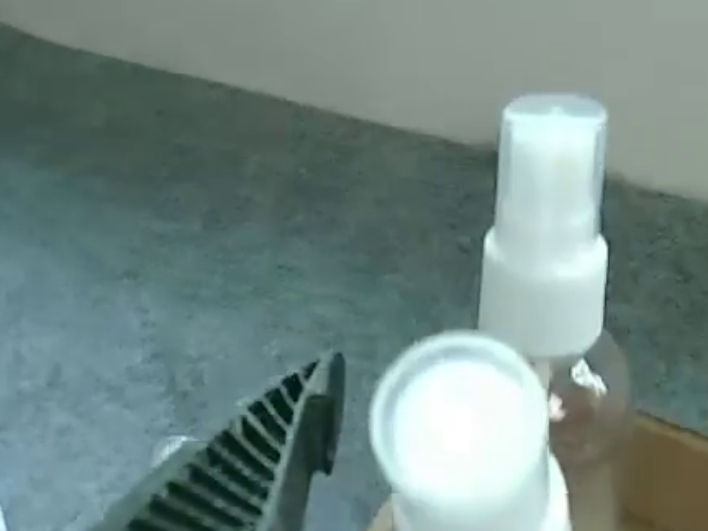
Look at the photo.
I'm checking: the capped bottle seen at (466, 479) further than 20 cm from the camera? -> no
What's the depth of pixel (90, 438) in this frame in centimetres? -> 26.9 cm
Pixel (312, 38) — depth in centimetres? -> 40.8 cm
What's nearer the camera in this picture, pixel (177, 407) or pixel (204, 281)? -> pixel (177, 407)
How far away does pixel (245, 240) sit from the point where this was shot in centimetres? -> 34.2 cm
How far off is pixel (462, 10) from whoever took this picture in centimetres? -> 34.7 cm
Looking at this photo, what's the depth of pixel (505, 72) in centimetres? -> 35.3 cm
